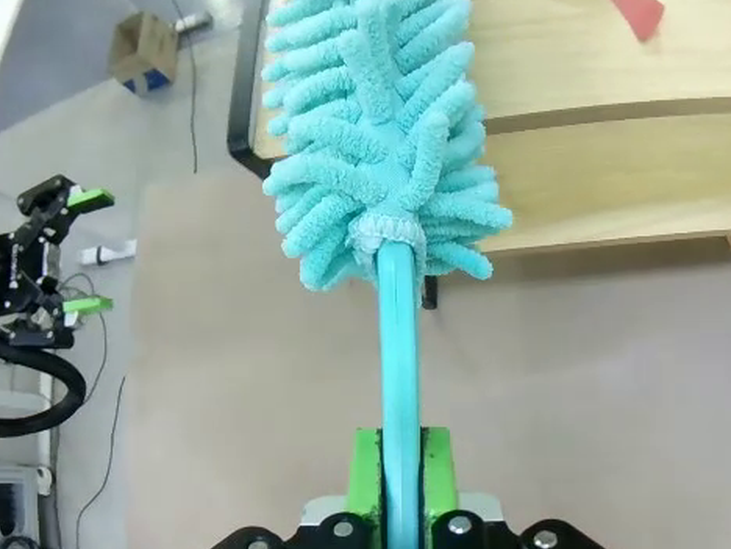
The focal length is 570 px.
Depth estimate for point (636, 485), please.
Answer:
Roughly 46 cm from the viewpoint.
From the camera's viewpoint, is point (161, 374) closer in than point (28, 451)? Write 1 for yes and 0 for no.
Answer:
1
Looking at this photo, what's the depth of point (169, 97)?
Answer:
Its depth is about 204 cm.
